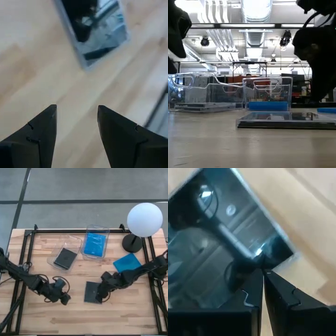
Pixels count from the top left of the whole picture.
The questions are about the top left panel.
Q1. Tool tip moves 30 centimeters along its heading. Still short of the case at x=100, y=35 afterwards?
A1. No.

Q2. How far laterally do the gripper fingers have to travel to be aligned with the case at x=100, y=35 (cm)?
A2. Close to 4.7 centimeters right.

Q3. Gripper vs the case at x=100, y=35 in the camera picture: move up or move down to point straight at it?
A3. Go up.

